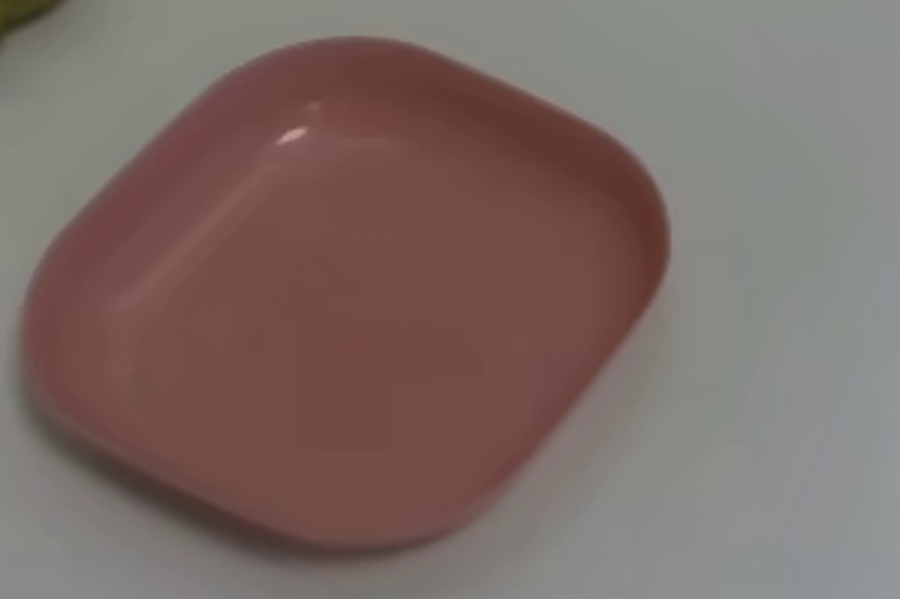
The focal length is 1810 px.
Q1. What's the plate's width? No need to be exact.
A1. roughly 131 millimeters

